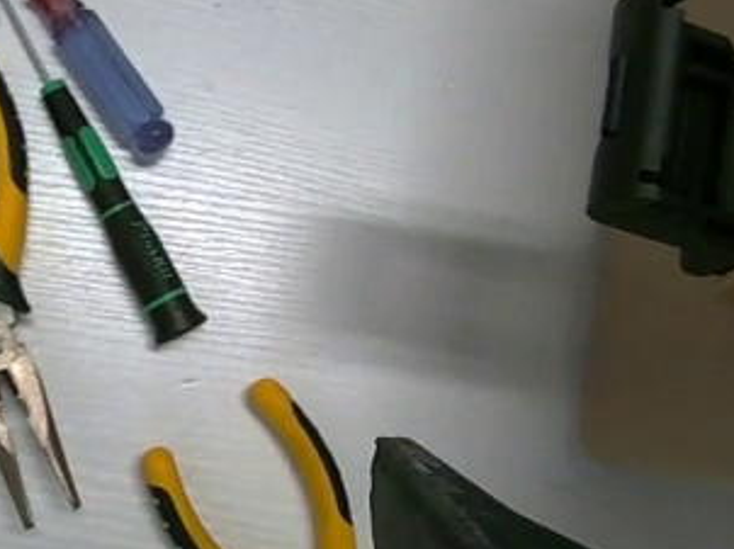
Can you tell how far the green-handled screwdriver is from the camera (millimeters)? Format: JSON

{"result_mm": 318}

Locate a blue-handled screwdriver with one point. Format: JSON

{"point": [93, 59]}

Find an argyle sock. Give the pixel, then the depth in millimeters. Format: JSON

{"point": null, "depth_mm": null}

